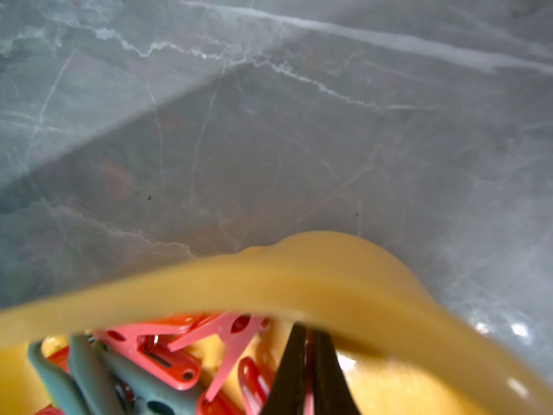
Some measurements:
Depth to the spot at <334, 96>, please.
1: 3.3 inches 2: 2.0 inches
1
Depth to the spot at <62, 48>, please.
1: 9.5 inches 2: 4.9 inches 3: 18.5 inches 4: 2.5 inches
2
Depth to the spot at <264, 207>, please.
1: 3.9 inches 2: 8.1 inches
1
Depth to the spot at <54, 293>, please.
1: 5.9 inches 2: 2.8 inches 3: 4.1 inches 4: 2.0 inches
1
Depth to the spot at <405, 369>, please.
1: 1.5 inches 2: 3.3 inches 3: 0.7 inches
2
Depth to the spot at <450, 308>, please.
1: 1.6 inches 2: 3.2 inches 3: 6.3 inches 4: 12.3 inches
2
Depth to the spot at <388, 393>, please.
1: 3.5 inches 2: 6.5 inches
1
